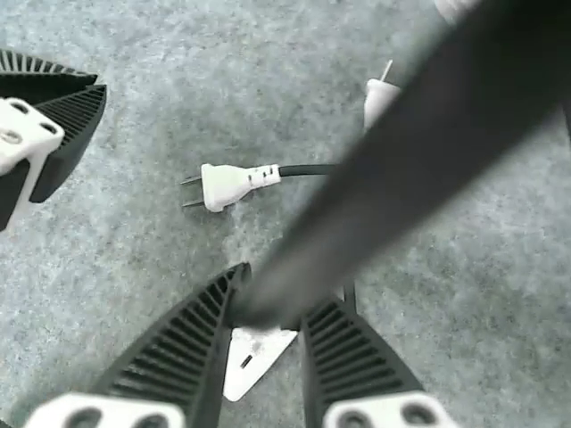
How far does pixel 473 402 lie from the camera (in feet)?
0.567

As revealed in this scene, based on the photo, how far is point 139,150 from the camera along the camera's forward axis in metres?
0.214

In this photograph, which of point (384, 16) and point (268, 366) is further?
point (384, 16)

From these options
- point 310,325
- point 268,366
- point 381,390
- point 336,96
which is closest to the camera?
point 381,390

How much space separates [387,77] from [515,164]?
0.074m

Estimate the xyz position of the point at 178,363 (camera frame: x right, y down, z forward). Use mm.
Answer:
(-25, 32, 87)

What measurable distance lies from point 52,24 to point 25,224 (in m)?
0.117

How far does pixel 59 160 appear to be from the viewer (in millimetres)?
130

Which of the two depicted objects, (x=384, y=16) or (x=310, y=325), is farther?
(x=384, y=16)

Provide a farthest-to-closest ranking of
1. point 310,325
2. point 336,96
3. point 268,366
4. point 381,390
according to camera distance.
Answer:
point 336,96 > point 268,366 > point 310,325 > point 381,390

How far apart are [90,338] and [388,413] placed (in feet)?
0.572

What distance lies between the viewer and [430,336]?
0.590ft

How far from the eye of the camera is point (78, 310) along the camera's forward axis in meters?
0.203

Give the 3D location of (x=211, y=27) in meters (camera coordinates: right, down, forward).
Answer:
(-0.045, -0.103, 0.221)

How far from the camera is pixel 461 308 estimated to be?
0.180m

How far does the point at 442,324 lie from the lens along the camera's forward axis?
0.591 feet

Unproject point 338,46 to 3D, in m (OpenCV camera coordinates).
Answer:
(0.022, -0.086, 0.208)

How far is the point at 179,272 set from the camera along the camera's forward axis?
20.0 cm

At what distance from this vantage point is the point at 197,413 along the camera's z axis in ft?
0.254

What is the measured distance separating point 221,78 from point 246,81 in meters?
0.014

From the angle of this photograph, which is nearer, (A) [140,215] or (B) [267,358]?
(B) [267,358]

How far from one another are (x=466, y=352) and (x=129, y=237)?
169 mm

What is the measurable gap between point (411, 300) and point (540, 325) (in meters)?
0.054
